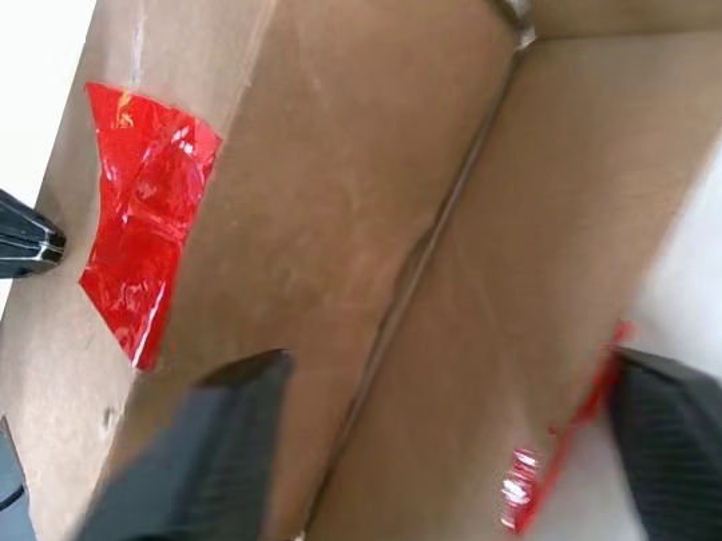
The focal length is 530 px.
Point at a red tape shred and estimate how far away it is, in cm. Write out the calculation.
Location: (155, 150)
Endpoints: (96, 306), (156, 102)
Size in pixels = √((156 - 96)² + (306 - 102)²) = 213 px
Real size ≈ 4.2 cm
Distance from the camera = focal length × real size / size in pixels = 530 × 4.2 / 213 = 10.5 cm
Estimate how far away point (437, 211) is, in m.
0.13
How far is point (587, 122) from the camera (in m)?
0.10
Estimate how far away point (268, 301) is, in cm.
10.4
